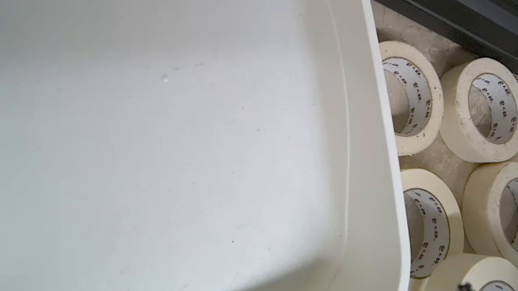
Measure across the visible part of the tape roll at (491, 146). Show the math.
Actual span ≈ 11.8 cm
Opposite edges: (484, 58), (484, 162)
Apparent span = 162 − 58 = 104 px
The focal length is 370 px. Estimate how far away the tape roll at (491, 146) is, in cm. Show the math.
Distance = focal length × actual span / apparent span = 370 × 11.8 / 104 = 42.0 cm
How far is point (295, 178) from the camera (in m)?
0.354
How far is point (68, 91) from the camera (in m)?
0.293
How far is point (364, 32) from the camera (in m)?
0.313
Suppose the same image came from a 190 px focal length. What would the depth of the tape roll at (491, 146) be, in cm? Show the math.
Distance = focal length × actual span / apparent span = 190 × 11.8 / 104 = 21.6 cm
